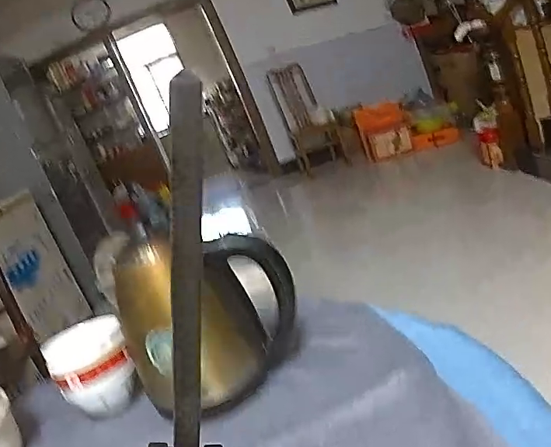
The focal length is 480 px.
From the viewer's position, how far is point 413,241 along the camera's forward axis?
2.340 metres

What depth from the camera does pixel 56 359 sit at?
547 millimetres

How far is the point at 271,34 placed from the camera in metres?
4.406

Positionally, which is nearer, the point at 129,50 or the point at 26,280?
the point at 26,280

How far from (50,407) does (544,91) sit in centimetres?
318.3

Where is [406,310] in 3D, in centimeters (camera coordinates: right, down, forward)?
(50.9, 31.1, 176.4)

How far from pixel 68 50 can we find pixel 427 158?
3.323 meters

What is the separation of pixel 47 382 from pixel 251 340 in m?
0.427

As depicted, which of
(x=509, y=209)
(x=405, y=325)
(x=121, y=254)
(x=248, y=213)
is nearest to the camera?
(x=121, y=254)

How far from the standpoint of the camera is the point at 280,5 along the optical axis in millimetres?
4355

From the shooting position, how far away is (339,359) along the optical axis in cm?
55.1

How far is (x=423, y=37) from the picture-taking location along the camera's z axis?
459.6cm

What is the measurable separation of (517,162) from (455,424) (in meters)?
2.952

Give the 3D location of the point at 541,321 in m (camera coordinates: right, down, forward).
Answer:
(0.920, 0.272, 1.429)

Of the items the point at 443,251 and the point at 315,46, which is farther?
the point at 315,46

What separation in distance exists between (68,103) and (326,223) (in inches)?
113.39

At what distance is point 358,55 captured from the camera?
14.886 feet

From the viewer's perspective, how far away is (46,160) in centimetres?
280.2

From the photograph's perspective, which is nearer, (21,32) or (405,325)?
(405,325)

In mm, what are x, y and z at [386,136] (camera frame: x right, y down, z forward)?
(987, -784, 4110)

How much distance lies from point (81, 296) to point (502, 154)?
2.888m

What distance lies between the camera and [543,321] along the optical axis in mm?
1422

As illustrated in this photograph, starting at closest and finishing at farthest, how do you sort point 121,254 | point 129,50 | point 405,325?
1. point 121,254
2. point 405,325
3. point 129,50
